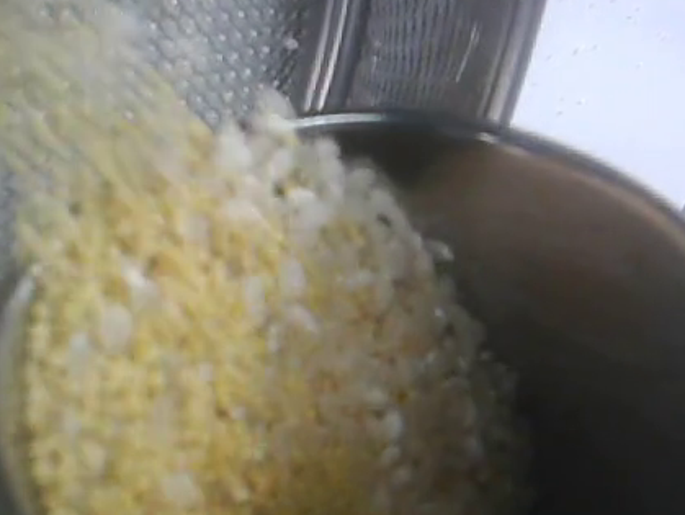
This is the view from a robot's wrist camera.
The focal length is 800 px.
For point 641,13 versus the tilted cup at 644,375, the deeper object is point 641,13.
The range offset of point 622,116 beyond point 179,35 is 21.9cm.
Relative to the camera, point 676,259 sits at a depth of 9.4cm.
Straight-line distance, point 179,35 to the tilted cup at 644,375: 9.0cm.
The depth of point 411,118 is 10.5cm.
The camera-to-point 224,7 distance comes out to 13.9cm.
